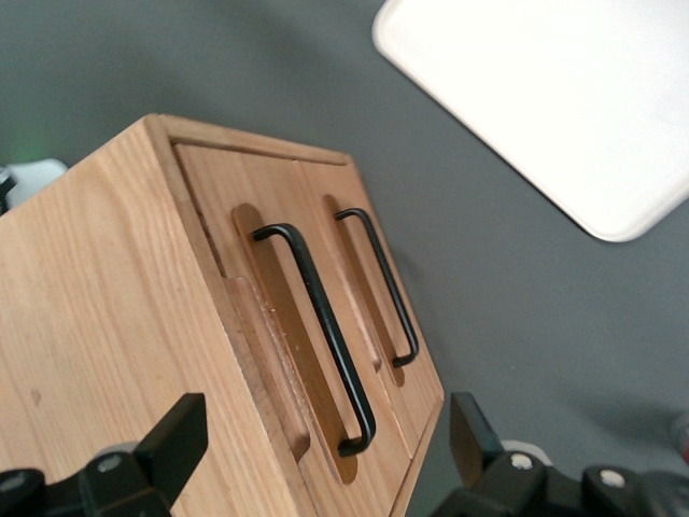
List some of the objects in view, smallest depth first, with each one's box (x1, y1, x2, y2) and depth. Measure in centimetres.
1. wooden cabinet: [0, 115, 442, 517], 25.8 cm
2. white tray: [374, 0, 689, 241], 43.7 cm

